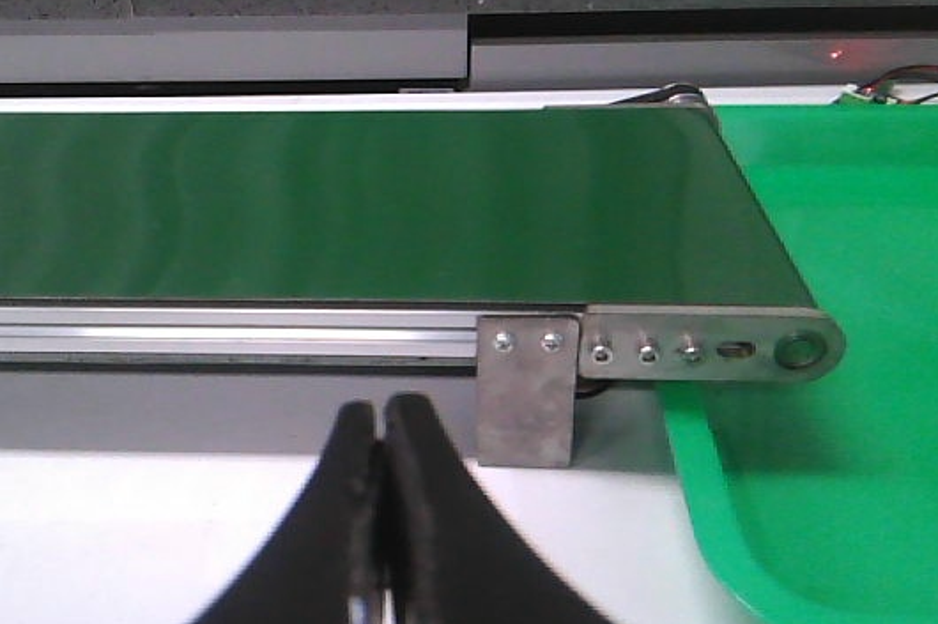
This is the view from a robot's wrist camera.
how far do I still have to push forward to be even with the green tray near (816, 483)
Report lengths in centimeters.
15.4 cm.
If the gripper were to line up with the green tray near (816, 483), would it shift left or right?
Right.
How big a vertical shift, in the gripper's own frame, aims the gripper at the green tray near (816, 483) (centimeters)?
11.6 cm down.
